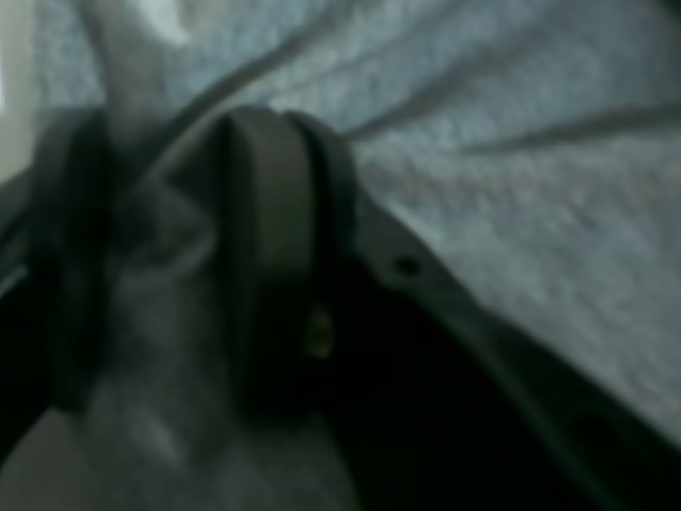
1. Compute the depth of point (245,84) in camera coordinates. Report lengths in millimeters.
Roughly 108mm.
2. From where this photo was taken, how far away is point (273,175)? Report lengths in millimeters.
85mm.
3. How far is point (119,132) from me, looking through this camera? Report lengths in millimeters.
Depth: 101mm.
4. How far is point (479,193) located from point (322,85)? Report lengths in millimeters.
32mm
